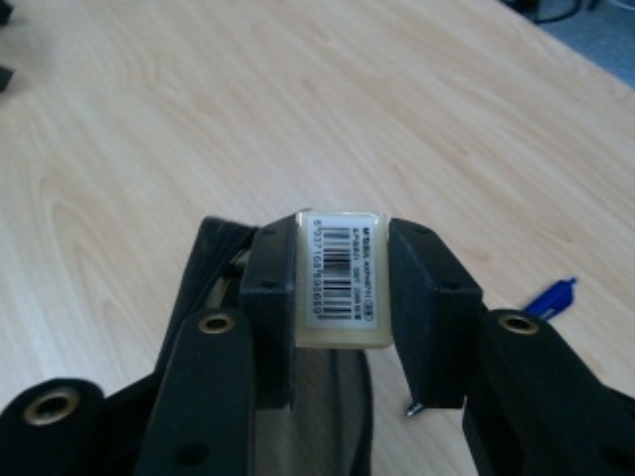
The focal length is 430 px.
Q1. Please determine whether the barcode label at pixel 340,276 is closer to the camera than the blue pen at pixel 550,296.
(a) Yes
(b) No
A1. (a)

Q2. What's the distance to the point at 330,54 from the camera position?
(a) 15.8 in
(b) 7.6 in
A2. (a)

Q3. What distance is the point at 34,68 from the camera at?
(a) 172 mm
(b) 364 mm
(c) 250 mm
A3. (b)

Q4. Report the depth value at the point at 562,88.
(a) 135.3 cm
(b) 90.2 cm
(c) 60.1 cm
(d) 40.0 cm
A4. (d)

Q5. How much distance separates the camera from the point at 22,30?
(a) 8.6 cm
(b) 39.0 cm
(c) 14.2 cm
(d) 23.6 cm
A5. (b)

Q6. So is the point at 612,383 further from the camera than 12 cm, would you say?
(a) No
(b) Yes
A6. (b)

